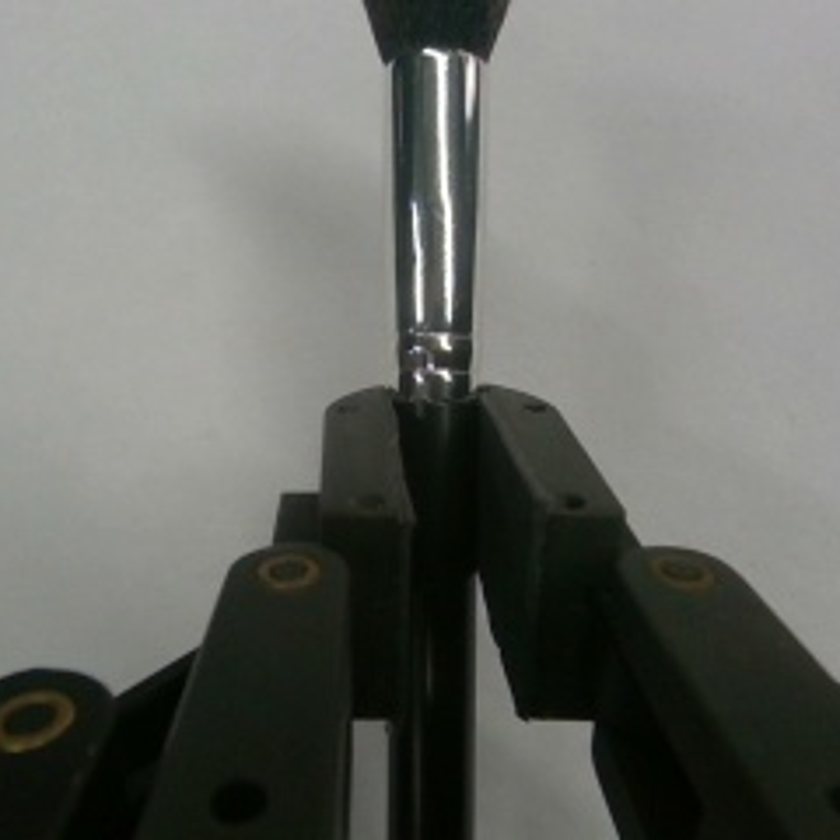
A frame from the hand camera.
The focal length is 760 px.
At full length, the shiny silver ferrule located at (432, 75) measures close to 4.1 cm.
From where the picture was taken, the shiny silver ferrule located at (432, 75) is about 8.9 cm away.
